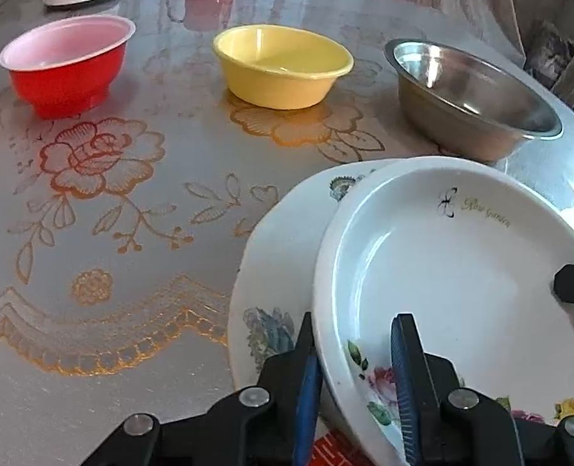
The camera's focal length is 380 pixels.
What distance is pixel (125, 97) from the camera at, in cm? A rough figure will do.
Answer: Approximately 28 cm.
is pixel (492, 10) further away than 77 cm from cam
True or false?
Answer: True.
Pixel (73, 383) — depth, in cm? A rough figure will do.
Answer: It's 13 cm away.
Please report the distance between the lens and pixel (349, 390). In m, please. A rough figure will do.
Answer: About 0.10 m.
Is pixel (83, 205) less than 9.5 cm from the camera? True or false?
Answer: False.
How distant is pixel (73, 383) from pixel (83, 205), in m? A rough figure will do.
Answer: They're about 0.10 m apart.
